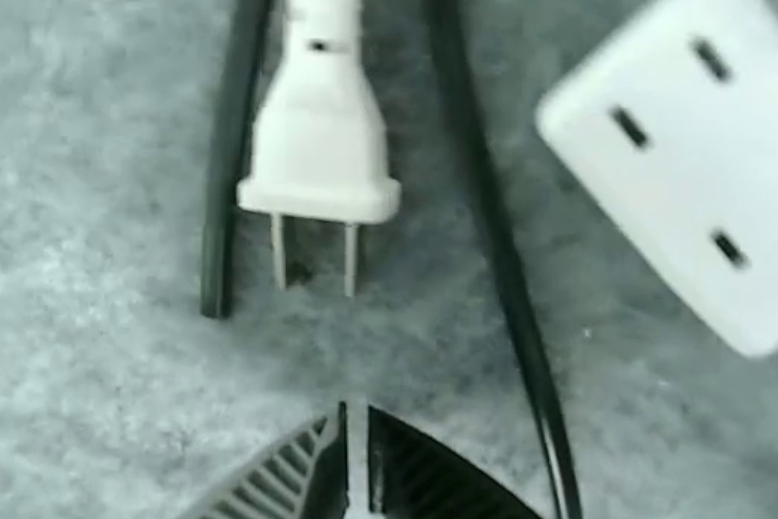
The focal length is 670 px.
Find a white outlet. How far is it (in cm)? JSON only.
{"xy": [730, 160], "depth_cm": 8.7}
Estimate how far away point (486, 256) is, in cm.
11.4
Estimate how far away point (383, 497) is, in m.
0.110
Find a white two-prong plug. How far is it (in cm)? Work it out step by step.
Pixel: (316, 150)
Endpoints: (253, 130), (385, 130)
Apparent size = 385 - 253 = 132 px
Actual size ≈ 2.0 cm
Distance from the camera = focal length × actual size / apparent size = 670 × 2.0 / 132 = 10.2 cm
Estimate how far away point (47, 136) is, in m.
0.116
